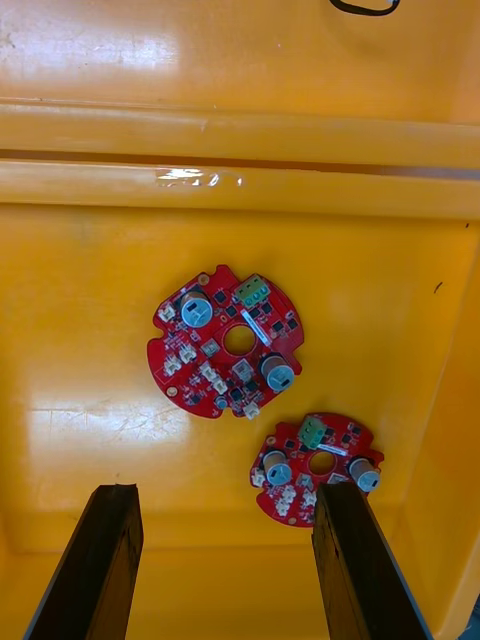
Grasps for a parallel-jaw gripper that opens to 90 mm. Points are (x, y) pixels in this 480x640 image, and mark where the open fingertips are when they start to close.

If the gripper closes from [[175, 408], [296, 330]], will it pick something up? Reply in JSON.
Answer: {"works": true}

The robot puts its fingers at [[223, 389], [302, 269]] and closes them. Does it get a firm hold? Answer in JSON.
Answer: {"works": false, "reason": "finger_hits_object"}

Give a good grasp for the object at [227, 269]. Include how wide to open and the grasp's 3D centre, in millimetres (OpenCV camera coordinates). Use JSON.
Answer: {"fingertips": [[223, 426], [297, 315]], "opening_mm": 88, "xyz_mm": [17, 39, 242]}

